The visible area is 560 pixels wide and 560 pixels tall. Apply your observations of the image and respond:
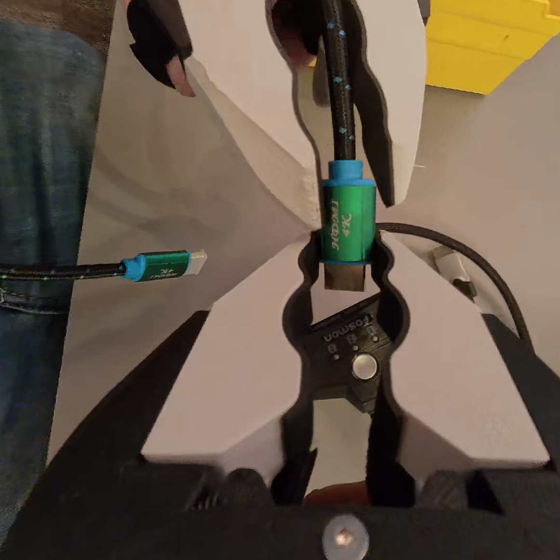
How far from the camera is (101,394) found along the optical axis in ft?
0.810

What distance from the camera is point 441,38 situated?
27.6cm

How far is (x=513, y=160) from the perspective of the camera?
0.324m

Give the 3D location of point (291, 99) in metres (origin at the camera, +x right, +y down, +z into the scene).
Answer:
(0.005, -0.049, 0.106)

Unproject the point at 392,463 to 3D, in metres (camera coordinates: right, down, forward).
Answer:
(0.072, 0.113, 0.232)

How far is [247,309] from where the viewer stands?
3.82 inches

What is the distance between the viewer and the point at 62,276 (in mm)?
200

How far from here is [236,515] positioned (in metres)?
0.054

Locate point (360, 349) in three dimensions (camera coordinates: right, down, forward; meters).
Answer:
(0.052, 0.042, 0.228)

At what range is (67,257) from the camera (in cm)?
30.3

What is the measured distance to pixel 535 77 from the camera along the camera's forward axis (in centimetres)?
35.4

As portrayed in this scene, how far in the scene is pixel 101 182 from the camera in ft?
0.918
